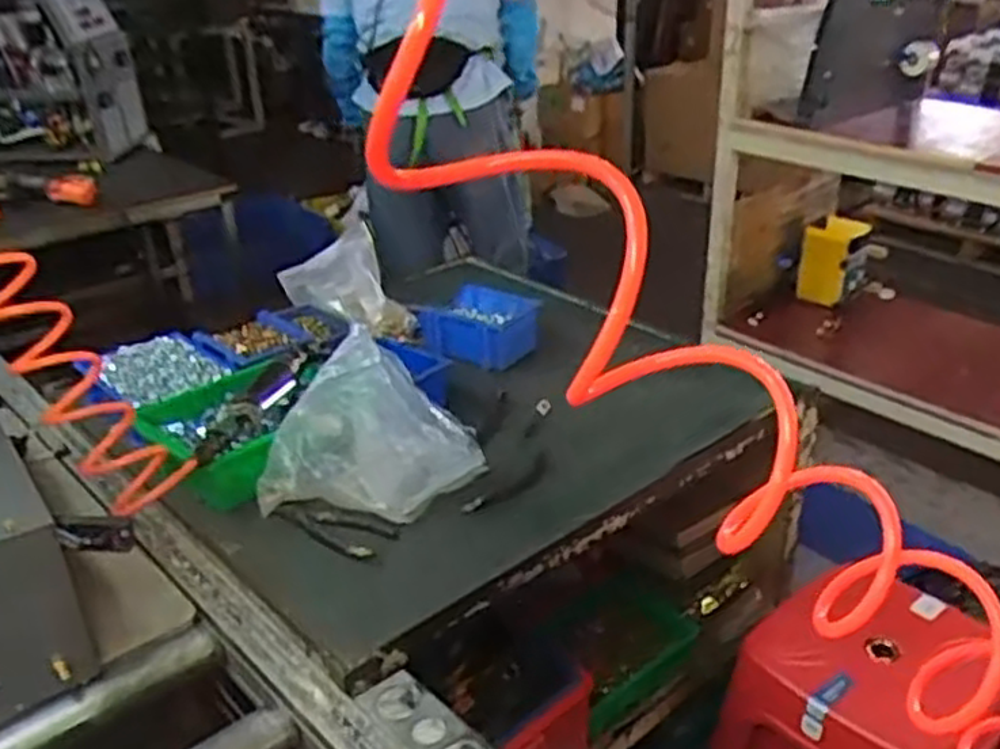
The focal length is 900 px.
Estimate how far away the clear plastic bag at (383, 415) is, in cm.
97.4
